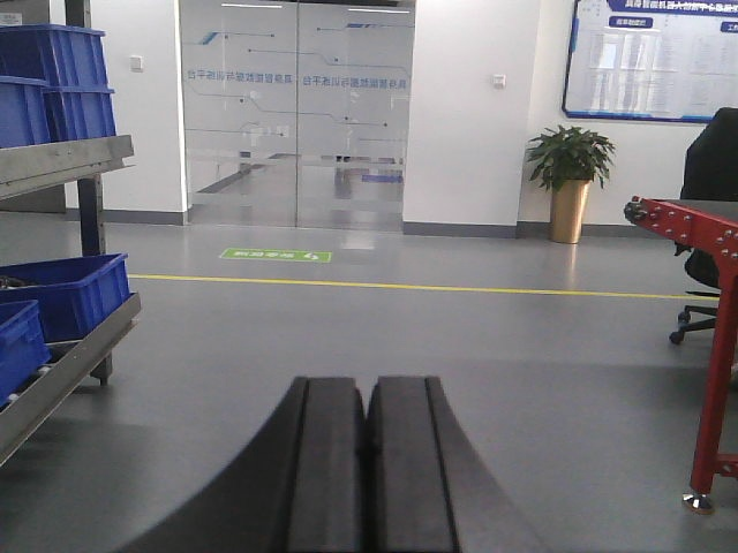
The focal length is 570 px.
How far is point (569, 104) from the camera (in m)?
4.52
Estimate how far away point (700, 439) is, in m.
1.54
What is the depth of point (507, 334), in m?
2.60
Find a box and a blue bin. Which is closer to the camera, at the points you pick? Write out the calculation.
Box: at (77, 112), depth ≈ 155.1 cm
Blue bin: at (24, 127), depth ≈ 125.9 cm
Compare the depths: 125.9 < 155.1
Closer to the camera: blue bin
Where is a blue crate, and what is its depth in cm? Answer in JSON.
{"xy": [24, 351], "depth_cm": 135.7}
